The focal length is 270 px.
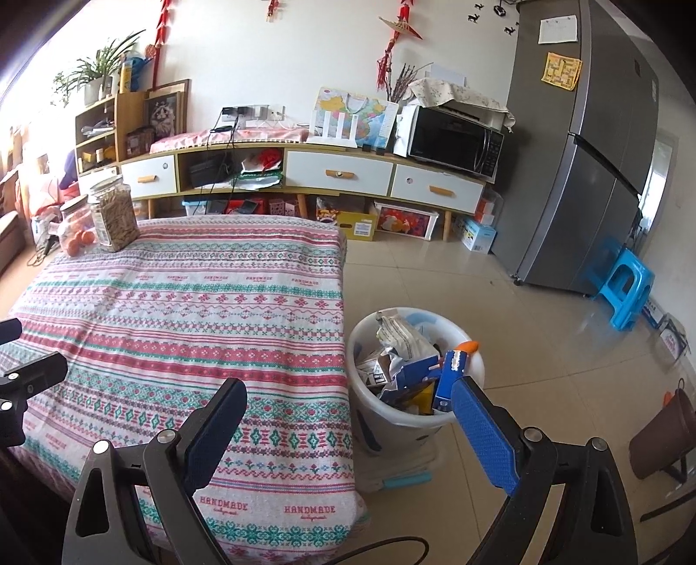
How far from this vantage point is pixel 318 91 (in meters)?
1.03

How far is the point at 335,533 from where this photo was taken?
156 mm

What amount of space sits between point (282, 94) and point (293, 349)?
1.36 meters

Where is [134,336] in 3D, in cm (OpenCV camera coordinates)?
(-27.8, 4.0, 26.3)

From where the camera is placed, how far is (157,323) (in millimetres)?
287

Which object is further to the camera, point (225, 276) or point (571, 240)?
point (571, 240)

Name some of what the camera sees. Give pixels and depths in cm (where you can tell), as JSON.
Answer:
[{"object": "blue stool", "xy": [627, 287]}, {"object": "white bin", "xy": [370, 413], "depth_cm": 29.9}, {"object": "grey fridge", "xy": [587, 152]}, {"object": "brown dustpan", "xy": [661, 435]}]

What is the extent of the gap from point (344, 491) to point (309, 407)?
92 millimetres

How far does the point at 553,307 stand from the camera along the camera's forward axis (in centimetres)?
107.1

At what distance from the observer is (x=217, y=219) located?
0.52m

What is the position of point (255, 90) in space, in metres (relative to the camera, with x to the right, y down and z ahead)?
(-0.480, -1.099, 0.970)

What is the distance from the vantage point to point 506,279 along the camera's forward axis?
119.0cm

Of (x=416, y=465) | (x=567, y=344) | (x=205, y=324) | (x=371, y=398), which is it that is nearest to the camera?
(x=371, y=398)

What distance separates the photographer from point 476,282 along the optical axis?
1.11 m

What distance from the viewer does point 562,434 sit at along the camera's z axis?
55.3 centimetres

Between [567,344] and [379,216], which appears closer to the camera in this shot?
[567,344]

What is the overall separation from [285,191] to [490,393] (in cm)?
113.1

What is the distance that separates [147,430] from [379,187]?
1.21m
